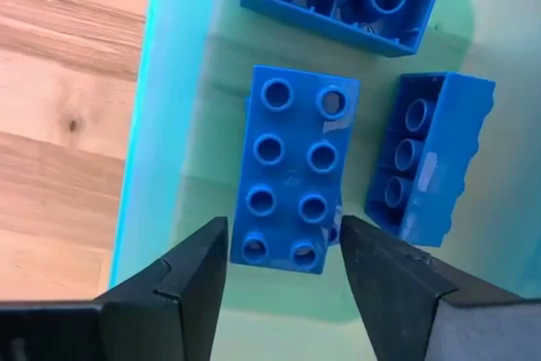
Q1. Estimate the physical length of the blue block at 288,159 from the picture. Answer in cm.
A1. 5.7 cm

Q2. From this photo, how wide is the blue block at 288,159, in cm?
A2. 3.0 cm

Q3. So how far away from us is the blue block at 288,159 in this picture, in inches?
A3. 3.8 in

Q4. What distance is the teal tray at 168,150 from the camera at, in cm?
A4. 13.7 cm

